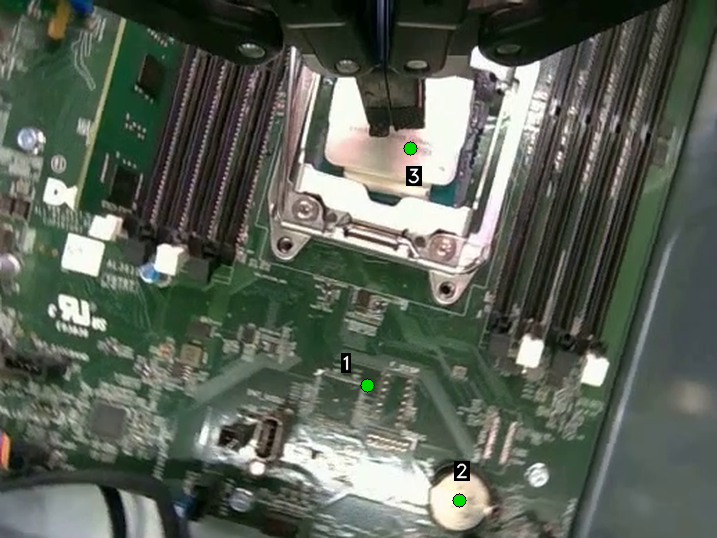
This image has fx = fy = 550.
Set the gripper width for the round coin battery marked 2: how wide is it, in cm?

2.2 centimetres

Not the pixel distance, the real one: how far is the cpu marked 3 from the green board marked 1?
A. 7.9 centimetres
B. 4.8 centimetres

A.

